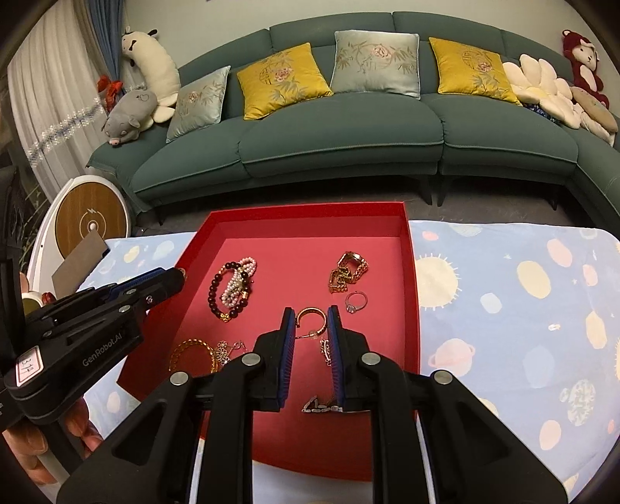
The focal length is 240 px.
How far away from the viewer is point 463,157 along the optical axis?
2.003 feet

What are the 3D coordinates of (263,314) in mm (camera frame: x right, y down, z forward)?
(-46, 62, 228)

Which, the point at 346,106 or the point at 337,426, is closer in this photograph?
the point at 337,426

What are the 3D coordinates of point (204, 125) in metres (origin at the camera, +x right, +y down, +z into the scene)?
(-0.546, -0.654, 1.027)

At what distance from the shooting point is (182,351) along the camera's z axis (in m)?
0.208

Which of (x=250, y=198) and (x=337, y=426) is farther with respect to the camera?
(x=250, y=198)

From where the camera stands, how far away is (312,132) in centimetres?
70.2

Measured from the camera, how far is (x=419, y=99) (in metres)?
0.792

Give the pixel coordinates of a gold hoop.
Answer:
(311,319)

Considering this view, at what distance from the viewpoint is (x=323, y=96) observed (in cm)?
90.7

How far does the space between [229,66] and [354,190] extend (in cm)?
102.6

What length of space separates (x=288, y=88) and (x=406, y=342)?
42.95 inches

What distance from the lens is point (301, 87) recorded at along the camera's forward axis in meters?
0.884

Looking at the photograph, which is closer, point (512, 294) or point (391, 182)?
point (512, 294)

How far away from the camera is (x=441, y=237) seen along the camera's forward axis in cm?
24.4

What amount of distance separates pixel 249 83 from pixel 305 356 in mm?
1216

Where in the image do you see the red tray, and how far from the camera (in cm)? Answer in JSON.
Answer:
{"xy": [410, 271], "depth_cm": 18.3}

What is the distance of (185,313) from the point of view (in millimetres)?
244

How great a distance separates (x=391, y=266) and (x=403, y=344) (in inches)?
3.34
